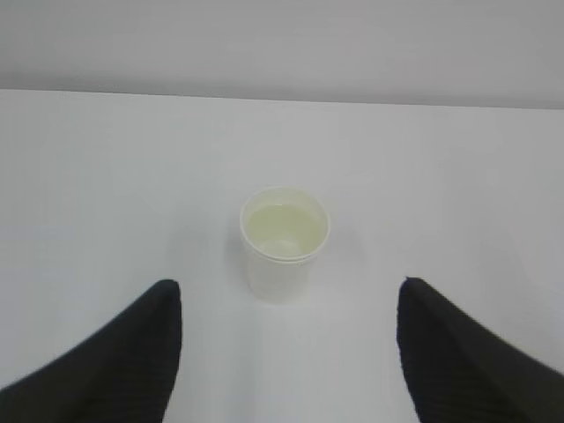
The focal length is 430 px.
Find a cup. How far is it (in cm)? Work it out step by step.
Position in the image: (285, 224)
Endpoints: (280, 187), (294, 297)
Span in pixels = sqrt((294 - 280)^2 + (297 - 187)^2) = 111 px
Real span: about 9.5 cm
Distance from the camera = focal length * real span / span in pixels = 430 * 9.5 / 111 = 36.8 cm
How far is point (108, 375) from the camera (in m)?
0.077
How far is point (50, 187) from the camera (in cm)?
44.8
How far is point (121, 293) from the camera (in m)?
0.374
